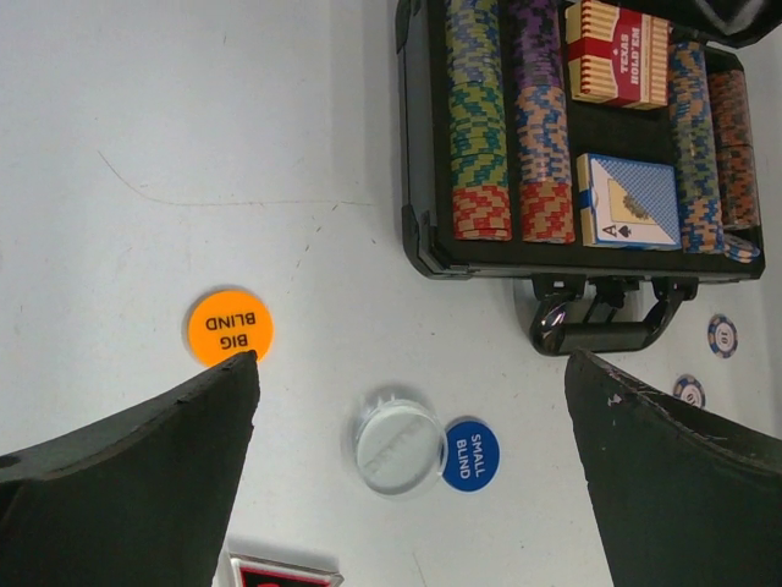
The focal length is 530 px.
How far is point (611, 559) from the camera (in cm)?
11.4
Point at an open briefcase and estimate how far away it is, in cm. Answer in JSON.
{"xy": [419, 184], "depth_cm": 34.0}
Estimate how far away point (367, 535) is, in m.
0.337
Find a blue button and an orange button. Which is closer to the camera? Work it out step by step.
Blue button: at (468, 456), depth: about 37.2 cm
Orange button: at (229, 325), depth: about 31.2 cm
Depths: 31.2 < 37.2
Closer to the camera: orange button
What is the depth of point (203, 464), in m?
0.109
